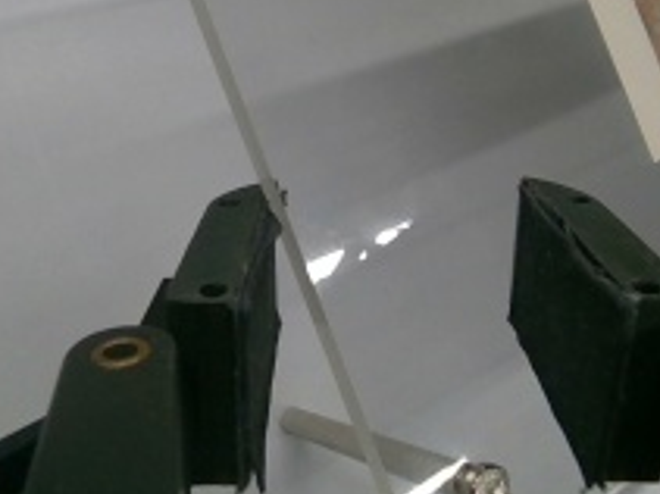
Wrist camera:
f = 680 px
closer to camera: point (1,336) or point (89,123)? point (1,336)
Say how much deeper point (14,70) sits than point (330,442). 4.3cm
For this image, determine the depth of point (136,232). 18.0cm
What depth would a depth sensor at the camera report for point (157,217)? 18.4cm
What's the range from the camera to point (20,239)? 17.2cm
